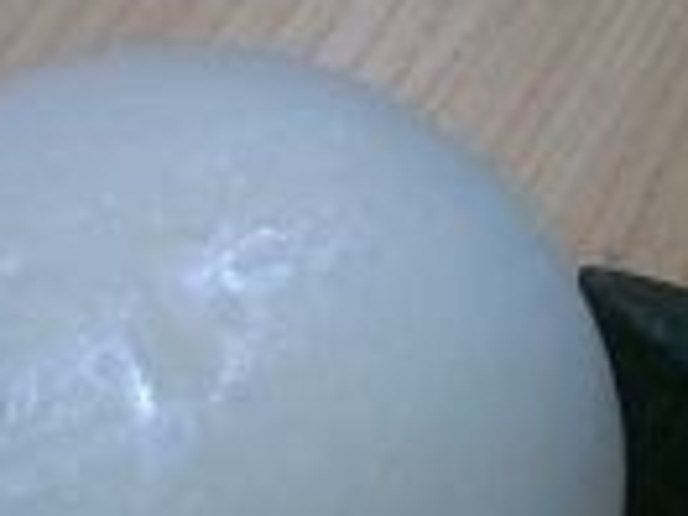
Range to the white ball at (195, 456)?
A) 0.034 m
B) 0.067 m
B) 0.067 m
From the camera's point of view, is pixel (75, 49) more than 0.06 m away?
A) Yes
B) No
A) Yes
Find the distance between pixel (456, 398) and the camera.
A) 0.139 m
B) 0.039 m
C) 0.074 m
C) 0.074 m
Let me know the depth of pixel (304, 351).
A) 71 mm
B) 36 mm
A) 71 mm
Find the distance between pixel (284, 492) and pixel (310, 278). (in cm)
1.4 cm
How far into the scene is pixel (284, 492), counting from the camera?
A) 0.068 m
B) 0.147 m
A) 0.068 m
